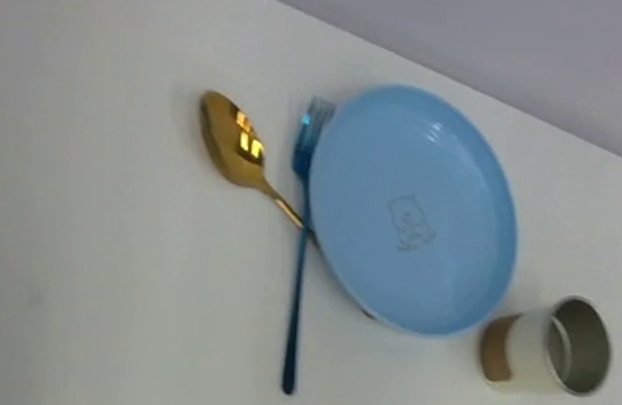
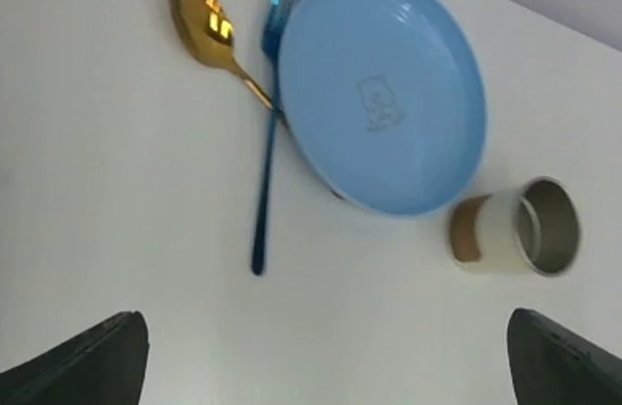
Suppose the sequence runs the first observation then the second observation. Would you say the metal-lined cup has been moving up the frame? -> yes
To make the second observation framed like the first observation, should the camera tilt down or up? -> up
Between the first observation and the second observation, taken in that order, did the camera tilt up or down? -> down
